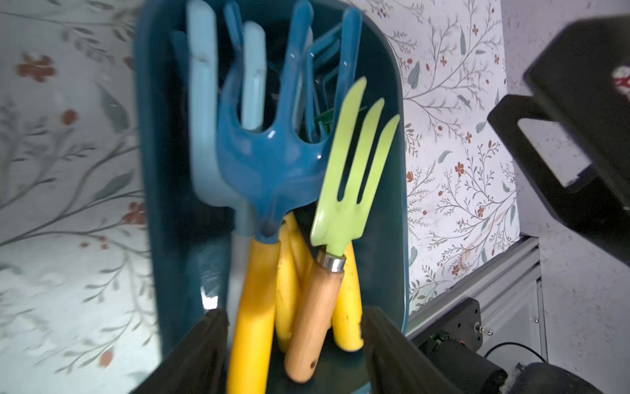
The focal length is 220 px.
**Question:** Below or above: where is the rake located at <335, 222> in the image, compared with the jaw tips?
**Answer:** In the image, the rake located at <335, 222> is above the jaw tips.

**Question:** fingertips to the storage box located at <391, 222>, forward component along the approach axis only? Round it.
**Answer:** 0.08 m or so.

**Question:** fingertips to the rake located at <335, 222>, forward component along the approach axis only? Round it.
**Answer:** 0.05 m or so.

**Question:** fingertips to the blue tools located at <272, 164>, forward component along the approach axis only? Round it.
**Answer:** 0.05 m or so.

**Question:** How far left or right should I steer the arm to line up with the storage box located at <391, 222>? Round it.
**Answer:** Close to 0.07 m right.

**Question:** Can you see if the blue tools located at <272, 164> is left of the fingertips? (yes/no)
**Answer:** yes

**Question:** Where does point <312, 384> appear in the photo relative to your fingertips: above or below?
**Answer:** In the photo, point <312, 384> is below the fingertips.

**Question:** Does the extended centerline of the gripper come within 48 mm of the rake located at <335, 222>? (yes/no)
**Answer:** yes

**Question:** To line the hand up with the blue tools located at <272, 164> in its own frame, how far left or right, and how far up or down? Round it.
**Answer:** Go 0.02 m left and 0.05 m up.

